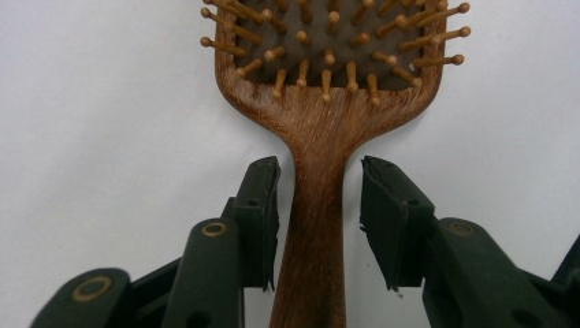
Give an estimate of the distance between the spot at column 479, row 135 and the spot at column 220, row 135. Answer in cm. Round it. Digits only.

10

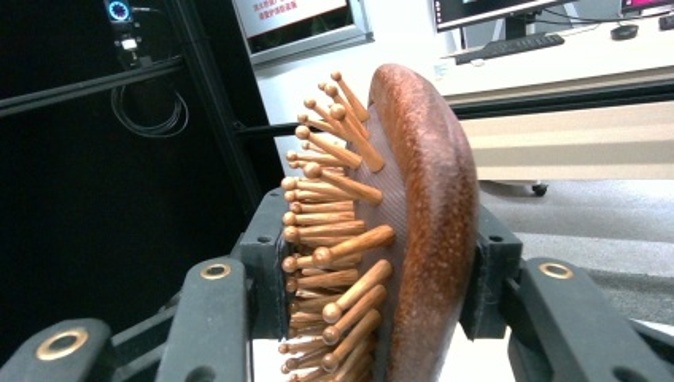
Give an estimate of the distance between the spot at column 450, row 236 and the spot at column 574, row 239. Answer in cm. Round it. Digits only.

162

